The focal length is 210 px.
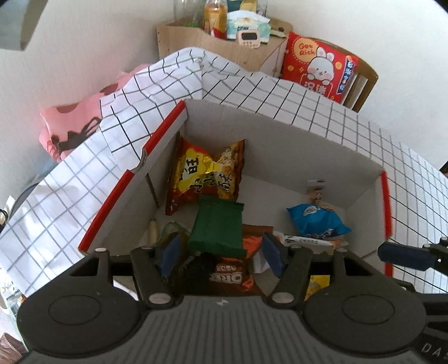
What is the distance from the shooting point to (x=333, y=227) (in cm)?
22.9

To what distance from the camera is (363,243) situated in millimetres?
209

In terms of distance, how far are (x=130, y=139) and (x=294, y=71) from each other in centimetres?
81.9

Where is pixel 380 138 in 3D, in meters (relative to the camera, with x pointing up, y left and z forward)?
(0.123, -0.396, 0.402)

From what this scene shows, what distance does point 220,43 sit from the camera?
1.533ft

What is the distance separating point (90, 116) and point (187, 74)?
230mm

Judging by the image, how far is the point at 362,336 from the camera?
35mm

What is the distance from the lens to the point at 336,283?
6.1cm

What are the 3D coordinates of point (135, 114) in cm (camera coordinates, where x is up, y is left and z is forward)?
(13.1, 15.6, 34.0)

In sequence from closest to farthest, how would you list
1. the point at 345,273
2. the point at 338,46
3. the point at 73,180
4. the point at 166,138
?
the point at 345,273, the point at 166,138, the point at 73,180, the point at 338,46

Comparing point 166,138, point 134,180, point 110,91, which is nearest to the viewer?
point 134,180

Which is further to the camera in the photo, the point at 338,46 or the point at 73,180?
the point at 338,46

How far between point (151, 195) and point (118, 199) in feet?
0.219

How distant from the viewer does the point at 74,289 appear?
54 millimetres

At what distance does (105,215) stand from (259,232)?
149 millimetres

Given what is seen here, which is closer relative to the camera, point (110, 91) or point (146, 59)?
point (110, 91)

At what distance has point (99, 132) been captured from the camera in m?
0.306

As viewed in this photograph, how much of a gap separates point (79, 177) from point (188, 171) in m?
0.186

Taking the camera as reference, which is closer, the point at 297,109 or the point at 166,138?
the point at 166,138

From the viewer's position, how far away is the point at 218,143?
0.911ft

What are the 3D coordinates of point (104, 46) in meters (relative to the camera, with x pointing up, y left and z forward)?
(0.352, 0.295, 0.374)

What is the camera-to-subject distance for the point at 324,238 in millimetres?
227

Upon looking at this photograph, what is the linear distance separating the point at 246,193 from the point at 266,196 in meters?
0.029
